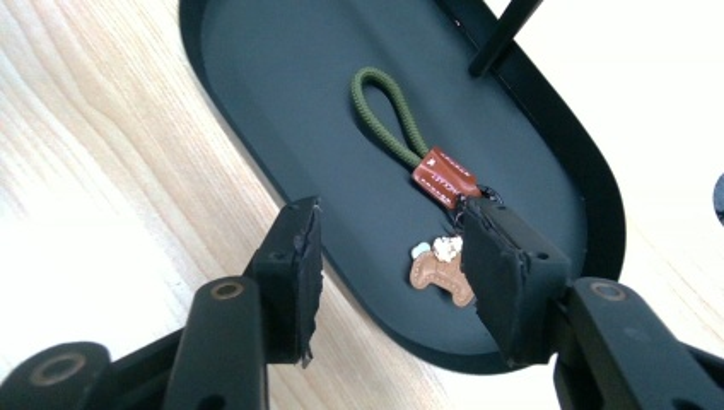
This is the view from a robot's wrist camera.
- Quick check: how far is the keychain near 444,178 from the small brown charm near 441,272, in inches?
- about 2.1 inches
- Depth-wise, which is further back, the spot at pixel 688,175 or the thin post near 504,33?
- the spot at pixel 688,175
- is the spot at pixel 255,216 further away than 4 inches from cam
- yes
